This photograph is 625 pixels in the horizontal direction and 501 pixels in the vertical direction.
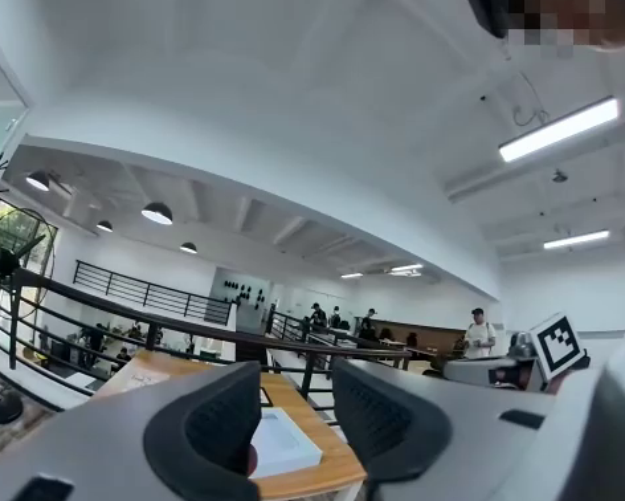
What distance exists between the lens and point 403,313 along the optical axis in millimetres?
6178

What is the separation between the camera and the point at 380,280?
23.129 feet

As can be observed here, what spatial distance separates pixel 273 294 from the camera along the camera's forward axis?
7.517m

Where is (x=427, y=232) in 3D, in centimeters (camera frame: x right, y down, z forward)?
(164.3, -27.6, 269.5)

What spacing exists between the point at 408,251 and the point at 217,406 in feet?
8.542

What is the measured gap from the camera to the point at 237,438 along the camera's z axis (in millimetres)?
61

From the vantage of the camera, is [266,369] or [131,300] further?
[131,300]

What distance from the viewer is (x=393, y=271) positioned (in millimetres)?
6022

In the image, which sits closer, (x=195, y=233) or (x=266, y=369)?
(x=266, y=369)

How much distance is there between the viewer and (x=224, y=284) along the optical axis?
7091mm

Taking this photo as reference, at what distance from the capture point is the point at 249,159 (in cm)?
164.6

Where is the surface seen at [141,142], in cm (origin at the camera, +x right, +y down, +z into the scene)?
(-139.7, -94.4, 123.4)

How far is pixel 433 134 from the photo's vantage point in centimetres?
233.9

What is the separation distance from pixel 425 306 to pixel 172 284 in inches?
323.62

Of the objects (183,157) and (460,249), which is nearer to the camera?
(183,157)

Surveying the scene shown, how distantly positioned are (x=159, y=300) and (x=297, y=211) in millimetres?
6178

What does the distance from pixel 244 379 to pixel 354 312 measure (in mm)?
7430

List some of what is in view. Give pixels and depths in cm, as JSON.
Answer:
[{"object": "folder", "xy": [281, 447], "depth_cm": 47.2}]
